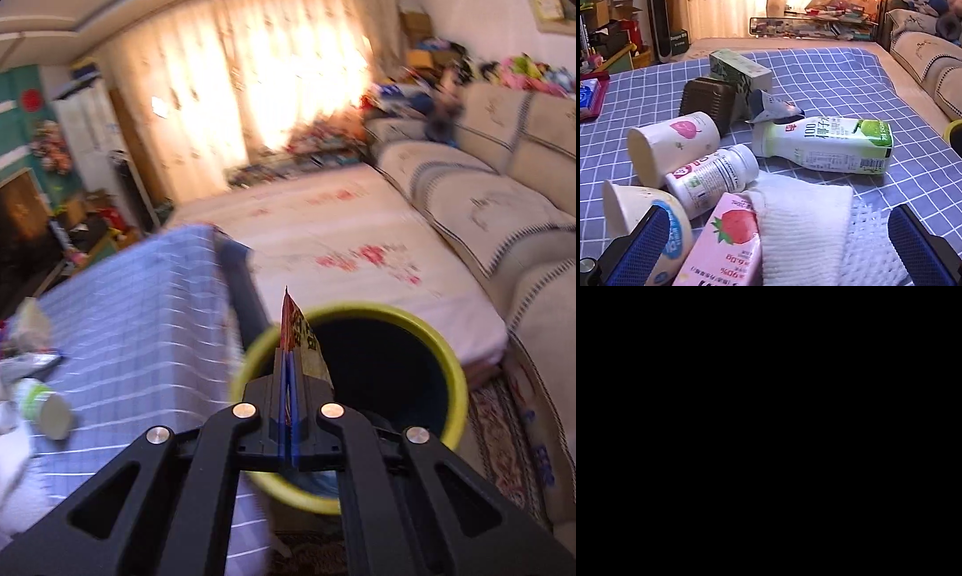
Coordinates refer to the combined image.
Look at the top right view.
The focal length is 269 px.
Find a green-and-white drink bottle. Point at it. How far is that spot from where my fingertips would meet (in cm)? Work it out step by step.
Where the fingertips would meet: pixel (776, 205), depth ≈ 13.1 cm
Green-and-white drink bottle: pixel (826, 145), depth ≈ 26.8 cm
Forward = object depth − fingertip depth = 26.8 − 13.1 = 13.7 cm
Right of the fingertips ≈ 5.0 cm
Down from the fingertips ≈ -2.5 cm
Total distance = √(forward² + right² + down²) = √(13.7² + 5.0² + (-2.5)²) = 14.8 cm
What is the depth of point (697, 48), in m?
2.241
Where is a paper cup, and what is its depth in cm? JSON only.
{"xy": [673, 145], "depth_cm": 23.8}
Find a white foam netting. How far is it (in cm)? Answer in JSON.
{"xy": [867, 256], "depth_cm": 18.8}
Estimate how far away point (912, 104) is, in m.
1.470
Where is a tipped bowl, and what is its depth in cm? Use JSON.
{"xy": [641, 199], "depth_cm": 16.3}
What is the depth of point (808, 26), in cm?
244.6
